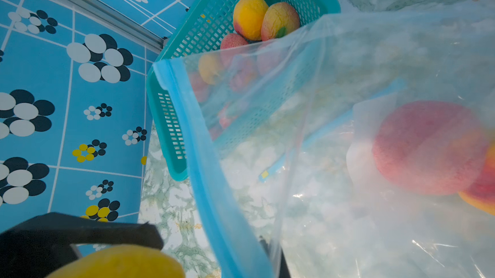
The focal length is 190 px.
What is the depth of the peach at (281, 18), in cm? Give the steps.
True span ≈ 6.2 cm
Edges: (262, 23), (298, 15)
Span in pixels = √((298 − 262)² + (23 − 15)²) = 37 px
Distance = focal length × true span ÷ span in pixels = 190 × 6.2 ÷ 37 = 31.8 cm
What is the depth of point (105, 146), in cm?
55.5
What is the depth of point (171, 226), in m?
0.47
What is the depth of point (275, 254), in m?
0.08
